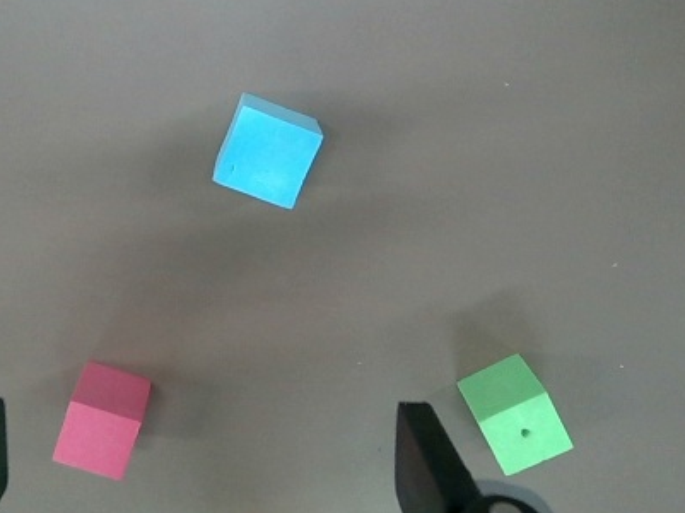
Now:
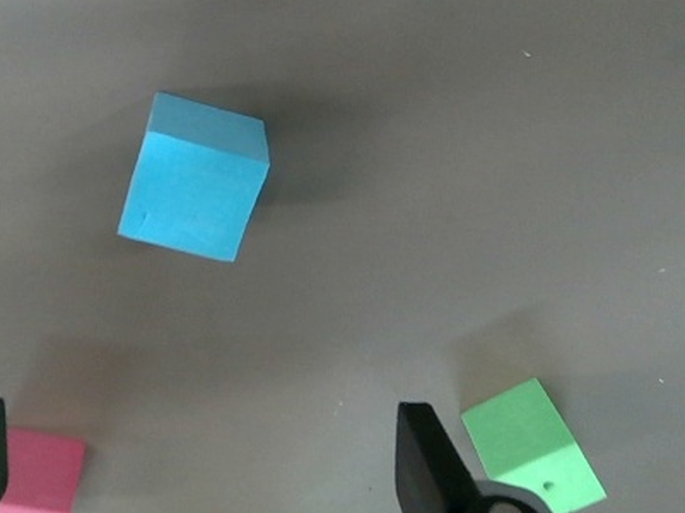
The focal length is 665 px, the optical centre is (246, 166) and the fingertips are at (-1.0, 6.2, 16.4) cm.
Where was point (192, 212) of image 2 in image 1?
[266, 168]
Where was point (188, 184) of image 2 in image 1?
[265, 147]
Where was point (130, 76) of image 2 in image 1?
[225, 81]
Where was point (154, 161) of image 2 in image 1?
[243, 127]
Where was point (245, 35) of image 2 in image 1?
[309, 56]
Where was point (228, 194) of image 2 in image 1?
[292, 156]
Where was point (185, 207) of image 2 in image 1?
[261, 164]
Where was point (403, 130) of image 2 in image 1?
[418, 133]
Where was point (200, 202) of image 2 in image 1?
[273, 161]
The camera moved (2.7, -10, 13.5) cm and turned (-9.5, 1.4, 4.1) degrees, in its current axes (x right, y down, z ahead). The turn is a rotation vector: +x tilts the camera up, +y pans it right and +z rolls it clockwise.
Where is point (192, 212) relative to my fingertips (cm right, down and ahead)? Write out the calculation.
In image 1: (266, 168)
Lens distortion: small
Without the rotation = (266, 168) rotated by (9.5, -1.4, -4.1) degrees = (246, 56)
Parallax in y = 56 - 212 = -156 px
Pixels from centre = 56 - 166 = -110 px
Depth = (focal length · move down - pixels from centre · move ahead) / parallax = (665 · (-10) - (-110) · 13.5) / (-156) = (-6650 - (-1485)) / (-156) = -5165 / (-156) = 33.1 cm
Right of the camera = (x - centre x) · depth / focal length = (192 - 246) · 33.1 / 665 = -2.7 cm
Down from the camera = (y - centre y) · depth / focal length = (212 - 166) · 33.1 / 665 = 2.3 cm
From the fingertips = (right, down, depth) - fingertips = (-2.7, 2.3, 33.1) - (-1.0, 6.2, 16.4) = (-1.7, -3.9, 16.7) cm
Between the fingers? no
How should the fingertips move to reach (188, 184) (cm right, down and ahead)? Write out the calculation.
In image 1: (265, 147)
Lens distortion: small
Without the rotation = (265, 147) rotated by (9.5, -1.4, -4.1) degrees = (243, 34)
Parallax in y = 34 - 184 = -150 px
Pixels from centre = 34 - 166 = -132 px
Depth = (focal length · move down - pixels from centre · move ahead) / parallax = (665 · (-10) - (-132) · 13.5) / (-150) = (-6650 - (-1782)) / (-150) = -4868 / (-150) = 32.5 cm
Right of the camera = (x - centre x) · depth / focal length = (188 - 246) · 32.5 / 665 = -2.8 cm
Down from the camera = (y - centre y) · depth / focal length = (184 - 166) · 32.5 / 665 = 0.9 cm
From the fingertips = (right, down, depth) - fingertips = (-2.8, 0.9, 32.5) - (-1.0, 6.2, 16.4) = (-1.8, -5.3, 16.1) cm
Between the fingers? no
